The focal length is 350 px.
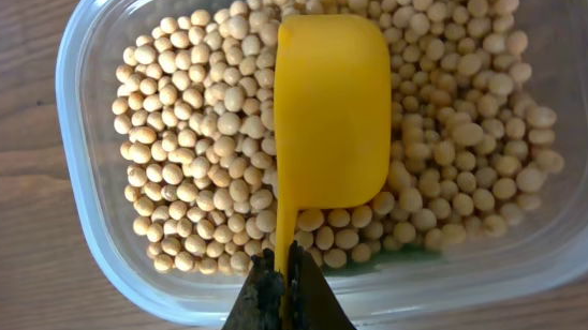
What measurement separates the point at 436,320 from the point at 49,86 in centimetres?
24.0

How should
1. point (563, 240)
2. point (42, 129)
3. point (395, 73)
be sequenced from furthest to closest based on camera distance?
point (42, 129) → point (395, 73) → point (563, 240)

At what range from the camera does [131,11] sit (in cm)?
11.0

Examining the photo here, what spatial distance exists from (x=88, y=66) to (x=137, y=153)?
3.3cm

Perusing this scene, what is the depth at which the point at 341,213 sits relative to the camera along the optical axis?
10.7 centimetres

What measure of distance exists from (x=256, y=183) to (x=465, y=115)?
2.70 inches

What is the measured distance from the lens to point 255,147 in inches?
4.67

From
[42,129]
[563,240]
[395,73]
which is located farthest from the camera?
[42,129]

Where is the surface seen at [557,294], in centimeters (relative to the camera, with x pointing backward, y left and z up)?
(-15.6, -11.2, -5.5)

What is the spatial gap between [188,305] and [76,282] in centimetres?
13.3

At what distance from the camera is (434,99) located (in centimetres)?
11.1

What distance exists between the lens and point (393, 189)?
0.11m

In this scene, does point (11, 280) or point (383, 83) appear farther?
point (11, 280)

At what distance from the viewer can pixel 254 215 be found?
118mm

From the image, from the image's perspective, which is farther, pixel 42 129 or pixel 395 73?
pixel 42 129

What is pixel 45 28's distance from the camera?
19.1 cm

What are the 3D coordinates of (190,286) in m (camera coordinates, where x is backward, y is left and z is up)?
(-0.110, 0.033, -0.039)

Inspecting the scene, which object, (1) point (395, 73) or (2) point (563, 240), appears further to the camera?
(1) point (395, 73)

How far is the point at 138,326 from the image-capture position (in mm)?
190

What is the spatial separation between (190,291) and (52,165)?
0.473 feet

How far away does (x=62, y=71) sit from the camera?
10.6 cm

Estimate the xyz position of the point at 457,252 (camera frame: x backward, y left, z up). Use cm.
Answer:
(-10.3, -4.7, -2.5)
